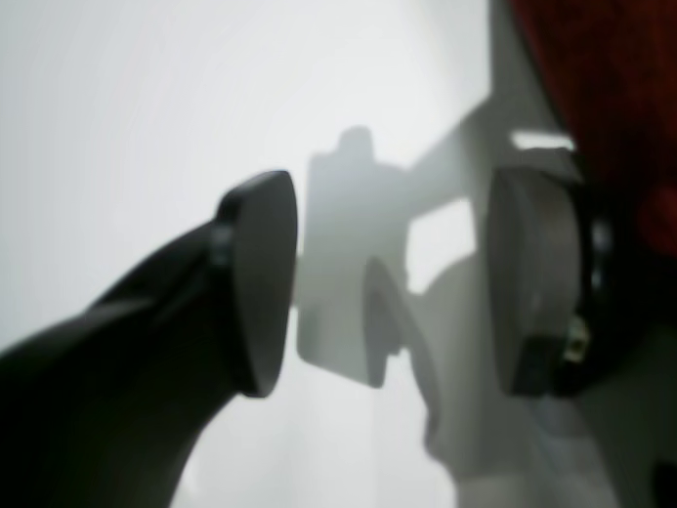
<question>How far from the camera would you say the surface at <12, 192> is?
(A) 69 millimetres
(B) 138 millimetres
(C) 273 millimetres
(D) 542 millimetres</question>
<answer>(C) 273 millimetres</answer>
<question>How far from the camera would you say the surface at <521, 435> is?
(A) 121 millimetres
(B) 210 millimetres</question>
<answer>(A) 121 millimetres</answer>
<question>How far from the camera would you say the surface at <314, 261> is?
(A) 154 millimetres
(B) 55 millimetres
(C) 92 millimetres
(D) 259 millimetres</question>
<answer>(A) 154 millimetres</answer>
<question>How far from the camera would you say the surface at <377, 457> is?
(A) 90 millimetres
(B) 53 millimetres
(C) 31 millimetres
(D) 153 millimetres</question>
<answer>(D) 153 millimetres</answer>
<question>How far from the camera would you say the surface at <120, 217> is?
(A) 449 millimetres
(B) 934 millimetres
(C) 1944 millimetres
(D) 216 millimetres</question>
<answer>(D) 216 millimetres</answer>
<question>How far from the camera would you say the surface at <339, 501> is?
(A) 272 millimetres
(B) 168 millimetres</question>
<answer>(B) 168 millimetres</answer>
